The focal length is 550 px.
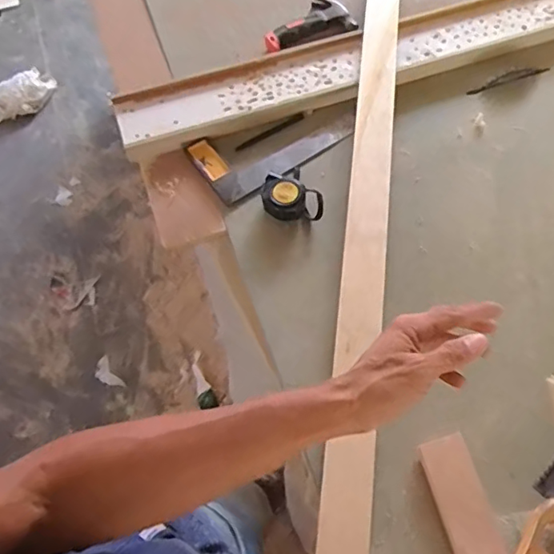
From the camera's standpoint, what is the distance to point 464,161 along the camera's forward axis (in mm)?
794

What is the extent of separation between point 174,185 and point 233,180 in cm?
8.4

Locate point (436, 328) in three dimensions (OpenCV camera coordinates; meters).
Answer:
(0.136, 0.044, 0.460)

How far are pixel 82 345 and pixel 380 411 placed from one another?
1.258 m

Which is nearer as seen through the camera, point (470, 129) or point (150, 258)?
point (470, 129)

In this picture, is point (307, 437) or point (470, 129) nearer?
point (307, 437)

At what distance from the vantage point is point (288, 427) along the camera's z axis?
43.0 centimetres

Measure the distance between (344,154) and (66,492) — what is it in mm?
583

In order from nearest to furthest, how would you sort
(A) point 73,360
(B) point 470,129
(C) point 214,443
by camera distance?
1. (C) point 214,443
2. (B) point 470,129
3. (A) point 73,360

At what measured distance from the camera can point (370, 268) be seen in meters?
0.705

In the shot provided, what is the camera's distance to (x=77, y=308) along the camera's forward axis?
5.187 ft

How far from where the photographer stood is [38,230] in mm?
1717

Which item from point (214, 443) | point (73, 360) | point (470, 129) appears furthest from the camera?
point (73, 360)

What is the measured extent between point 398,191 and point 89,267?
112.2 centimetres

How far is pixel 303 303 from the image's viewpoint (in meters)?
0.728

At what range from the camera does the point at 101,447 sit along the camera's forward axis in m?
0.413

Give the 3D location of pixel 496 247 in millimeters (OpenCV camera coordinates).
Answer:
(305, -40, 737)

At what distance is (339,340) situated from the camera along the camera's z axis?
67.8 cm

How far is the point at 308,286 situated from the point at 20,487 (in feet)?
1.417

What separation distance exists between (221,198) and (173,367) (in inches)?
32.31

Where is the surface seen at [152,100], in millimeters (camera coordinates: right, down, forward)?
(-189, -271, 851)

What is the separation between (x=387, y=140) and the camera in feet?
2.574

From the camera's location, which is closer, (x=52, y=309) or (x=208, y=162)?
(x=208, y=162)
